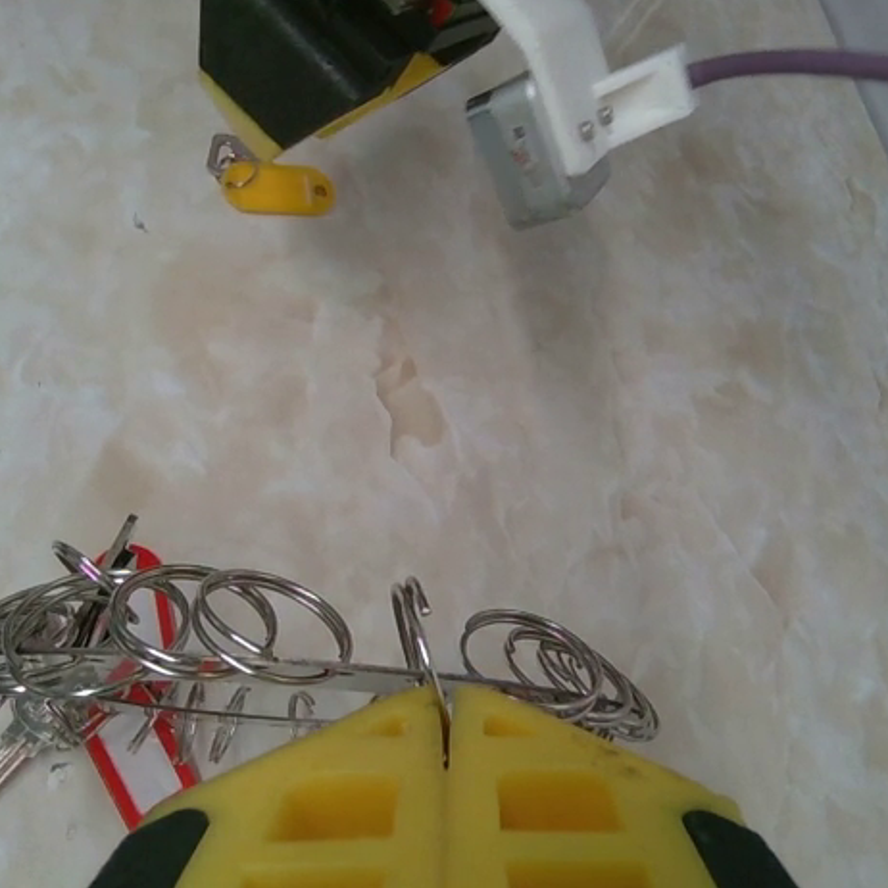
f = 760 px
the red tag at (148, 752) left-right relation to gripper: Left.
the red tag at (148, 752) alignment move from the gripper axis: 3.6 in left, 4.5 in down.
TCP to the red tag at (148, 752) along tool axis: 3.9 in.
